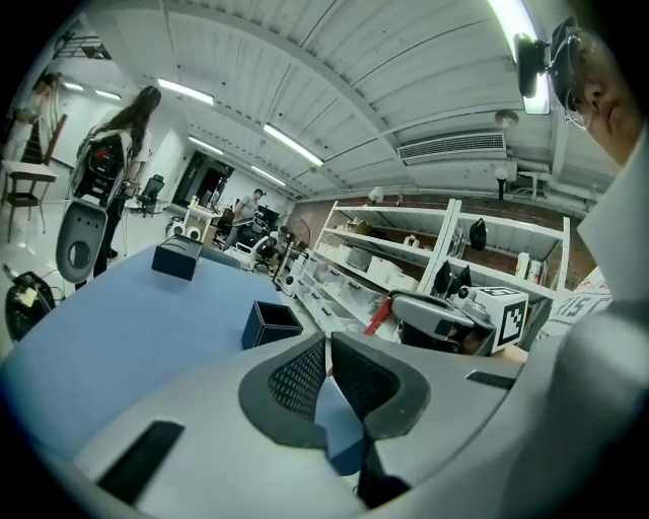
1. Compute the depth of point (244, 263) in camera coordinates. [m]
1.98
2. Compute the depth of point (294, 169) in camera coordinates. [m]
4.14
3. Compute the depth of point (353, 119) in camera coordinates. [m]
1.64
